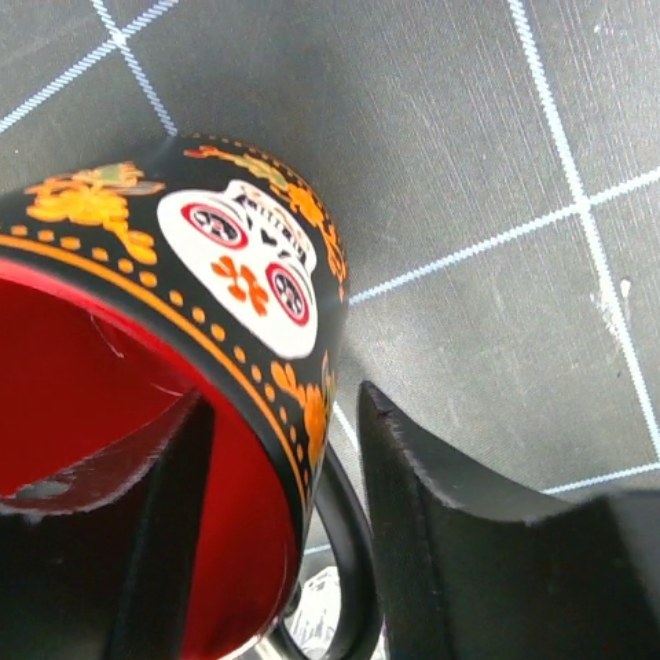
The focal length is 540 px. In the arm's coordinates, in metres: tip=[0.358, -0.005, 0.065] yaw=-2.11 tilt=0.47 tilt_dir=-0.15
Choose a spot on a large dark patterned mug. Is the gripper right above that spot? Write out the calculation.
Large dark patterned mug: pixel (37, 323)
Where the gripper would land: (314, 318)
Offset right in the image ≈ -0.080 m
Offset up in the image ≈ 0.011 m
Image right, in the arm's axes = (cos(yaw), sin(yaw)) = (cos(-2.11), sin(-2.11)) = (-0.513, -0.858)
Image up, in the arm's axes = (-sin(yaw), cos(yaw)) = (0.858, -0.513)
Move = offset right × image right + offset up × image up = -0.080 × (-0.513, -0.858) + 0.011 × (0.858, -0.513) = (0.050, 0.063) m
New position = tip + move = (0.358, -0.005) + (0.050, 0.063) = (0.408, 0.058) m
Distance to move = √(0.050² + 0.063²) = 0.080 m
Lined up (within 0.02 m)? 0.080 ≥ 0.02, so no
